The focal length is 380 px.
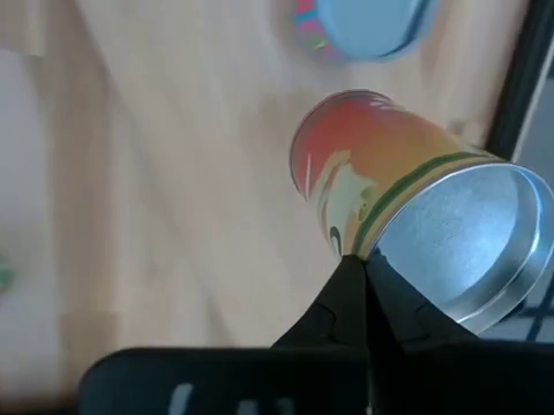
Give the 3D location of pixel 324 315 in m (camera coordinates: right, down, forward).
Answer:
(0.009, 0.020, 0.068)

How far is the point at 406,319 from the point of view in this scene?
6.5 centimetres

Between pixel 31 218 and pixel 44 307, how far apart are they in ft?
0.247

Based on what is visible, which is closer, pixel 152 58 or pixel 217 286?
pixel 152 58

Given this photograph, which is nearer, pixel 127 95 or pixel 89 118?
pixel 127 95

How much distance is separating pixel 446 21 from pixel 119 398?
14.29 inches

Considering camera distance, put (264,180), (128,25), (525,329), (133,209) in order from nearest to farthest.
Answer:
(128,25)
(264,180)
(133,209)
(525,329)

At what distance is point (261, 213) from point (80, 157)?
134 mm

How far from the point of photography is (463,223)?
12.8 centimetres

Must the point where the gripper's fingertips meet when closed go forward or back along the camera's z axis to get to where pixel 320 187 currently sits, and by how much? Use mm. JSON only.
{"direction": "forward", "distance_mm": 40}

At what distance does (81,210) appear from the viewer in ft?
0.963

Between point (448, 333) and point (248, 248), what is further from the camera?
point (248, 248)

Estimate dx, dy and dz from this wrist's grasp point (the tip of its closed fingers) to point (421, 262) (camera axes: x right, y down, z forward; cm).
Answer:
(3.1, 0.1, 2.5)

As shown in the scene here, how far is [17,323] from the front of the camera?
0.312 meters

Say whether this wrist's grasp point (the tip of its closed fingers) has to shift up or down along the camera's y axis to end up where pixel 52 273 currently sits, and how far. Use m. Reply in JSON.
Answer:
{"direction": "down", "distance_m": 0.032}

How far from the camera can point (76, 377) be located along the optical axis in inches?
1.47

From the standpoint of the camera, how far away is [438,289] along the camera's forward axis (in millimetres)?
137

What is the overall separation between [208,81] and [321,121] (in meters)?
0.104

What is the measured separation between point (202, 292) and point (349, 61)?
22.8 cm

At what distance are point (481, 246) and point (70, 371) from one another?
1.146 ft

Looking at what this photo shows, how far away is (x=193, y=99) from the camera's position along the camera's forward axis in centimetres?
24.1

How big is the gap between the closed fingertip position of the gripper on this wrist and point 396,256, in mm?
29

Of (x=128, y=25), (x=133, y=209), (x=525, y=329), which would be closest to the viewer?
(x=128, y=25)

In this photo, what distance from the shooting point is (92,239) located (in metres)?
0.303

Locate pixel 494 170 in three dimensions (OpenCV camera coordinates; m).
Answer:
(0.073, -0.013, 0.119)

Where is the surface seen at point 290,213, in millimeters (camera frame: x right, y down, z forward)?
(11, 5, 285)

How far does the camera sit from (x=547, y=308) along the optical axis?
168.5 cm
